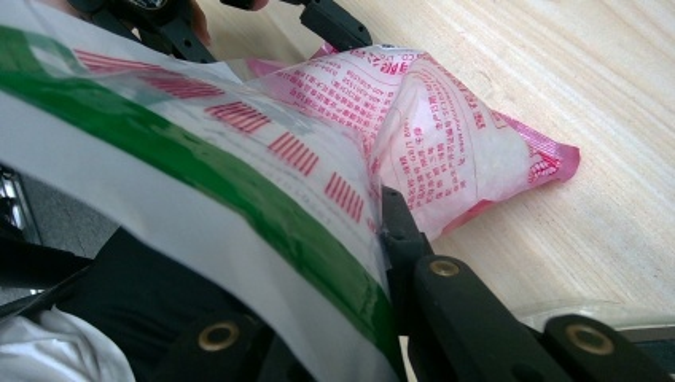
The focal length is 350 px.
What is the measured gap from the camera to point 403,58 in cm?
14.5

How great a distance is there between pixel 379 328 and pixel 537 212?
0.466 feet

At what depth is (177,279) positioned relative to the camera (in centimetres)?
30.7

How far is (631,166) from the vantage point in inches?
6.63

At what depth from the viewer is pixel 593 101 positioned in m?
0.18

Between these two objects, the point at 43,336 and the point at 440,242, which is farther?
the point at 43,336

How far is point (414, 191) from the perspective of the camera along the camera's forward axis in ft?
0.46

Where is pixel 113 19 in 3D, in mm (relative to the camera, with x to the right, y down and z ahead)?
(-94, -72, 145)

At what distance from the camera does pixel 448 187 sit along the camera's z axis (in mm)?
141

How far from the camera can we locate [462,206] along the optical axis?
0.481ft

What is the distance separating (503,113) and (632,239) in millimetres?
86

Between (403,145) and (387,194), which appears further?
(403,145)

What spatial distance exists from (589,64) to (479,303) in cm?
18.5

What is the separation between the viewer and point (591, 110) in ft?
0.58

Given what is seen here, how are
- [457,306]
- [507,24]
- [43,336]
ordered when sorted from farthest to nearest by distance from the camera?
[43,336] > [507,24] > [457,306]

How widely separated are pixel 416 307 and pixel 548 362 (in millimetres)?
30

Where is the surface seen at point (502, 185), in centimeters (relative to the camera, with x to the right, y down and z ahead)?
(7.0, -0.2, 14.6)

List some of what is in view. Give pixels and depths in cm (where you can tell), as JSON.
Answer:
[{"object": "film", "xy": [198, 167]}, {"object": "bag", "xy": [444, 150], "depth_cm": 13.6}]
